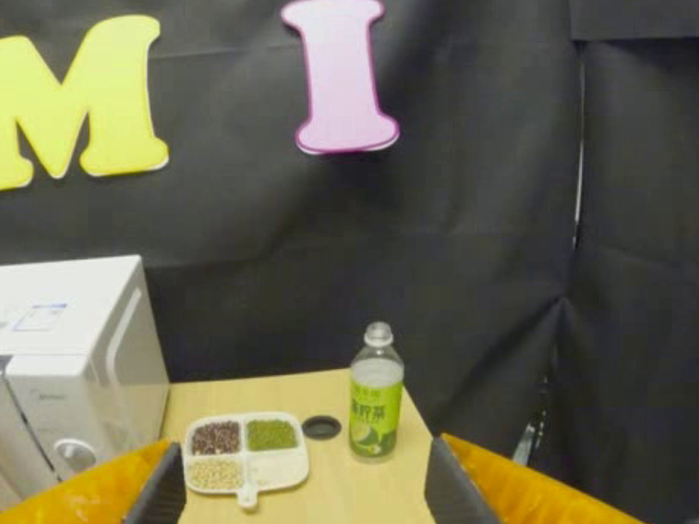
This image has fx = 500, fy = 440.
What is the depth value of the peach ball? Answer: No peach ball in view, so I can't say.
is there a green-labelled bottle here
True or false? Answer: true
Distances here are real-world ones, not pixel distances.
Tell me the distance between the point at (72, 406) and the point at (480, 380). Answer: Measured in 3D, the distance from the point at (72, 406) to the point at (480, 380) is 857 mm.
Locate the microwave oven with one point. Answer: (9, 372)
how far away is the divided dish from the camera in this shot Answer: The distance between the camera and the divided dish comes out to 576 mm.
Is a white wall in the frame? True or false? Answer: false
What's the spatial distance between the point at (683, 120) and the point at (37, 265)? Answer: The 3D distance between the point at (683, 120) and the point at (37, 265) comes to 1028 mm.
